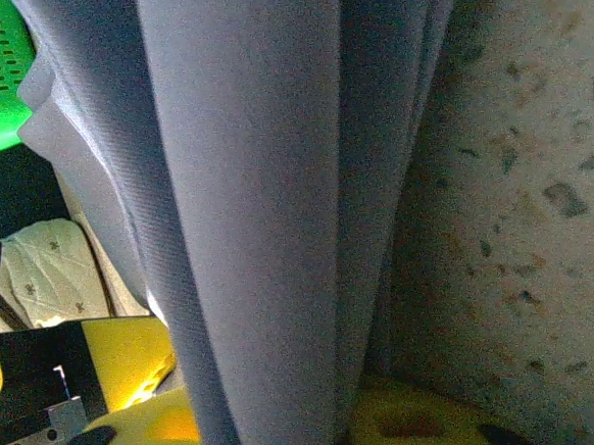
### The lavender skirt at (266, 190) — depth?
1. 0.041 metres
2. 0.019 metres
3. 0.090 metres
1.

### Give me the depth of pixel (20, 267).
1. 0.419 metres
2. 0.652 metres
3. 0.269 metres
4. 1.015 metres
1.

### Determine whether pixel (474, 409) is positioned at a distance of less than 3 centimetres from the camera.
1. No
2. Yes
1.

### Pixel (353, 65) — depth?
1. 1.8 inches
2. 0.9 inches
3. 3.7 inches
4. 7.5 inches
1.

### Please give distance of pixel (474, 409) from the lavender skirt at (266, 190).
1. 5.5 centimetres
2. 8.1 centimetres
1.

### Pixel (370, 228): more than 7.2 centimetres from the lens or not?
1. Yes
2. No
2.

